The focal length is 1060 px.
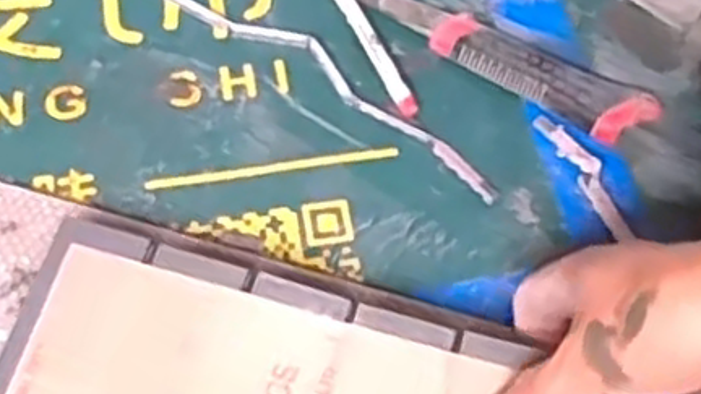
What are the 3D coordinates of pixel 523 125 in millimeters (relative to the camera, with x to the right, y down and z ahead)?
(97, -40, 588)

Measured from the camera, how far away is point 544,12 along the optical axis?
2.057ft

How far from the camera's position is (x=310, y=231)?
0.555 metres

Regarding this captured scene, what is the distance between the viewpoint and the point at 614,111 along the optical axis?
57.2cm

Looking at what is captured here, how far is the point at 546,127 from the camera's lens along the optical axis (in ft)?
1.911

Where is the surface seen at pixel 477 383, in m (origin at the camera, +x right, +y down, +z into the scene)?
(0.055, 0.080, 0.463)

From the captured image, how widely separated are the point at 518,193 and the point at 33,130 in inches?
10.48

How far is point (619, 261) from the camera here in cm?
41.5

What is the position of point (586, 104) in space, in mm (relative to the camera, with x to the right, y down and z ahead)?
(130, -51, 580)

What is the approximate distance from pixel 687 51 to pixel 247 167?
26.8cm

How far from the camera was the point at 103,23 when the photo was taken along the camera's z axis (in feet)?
2.013

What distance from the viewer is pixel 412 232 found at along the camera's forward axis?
552 mm

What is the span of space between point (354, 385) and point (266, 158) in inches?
6.00

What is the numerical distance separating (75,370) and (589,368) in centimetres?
22.8

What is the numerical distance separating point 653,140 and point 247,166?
22.5 centimetres

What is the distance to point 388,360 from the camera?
1.556 feet

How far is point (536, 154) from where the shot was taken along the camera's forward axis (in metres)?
0.578
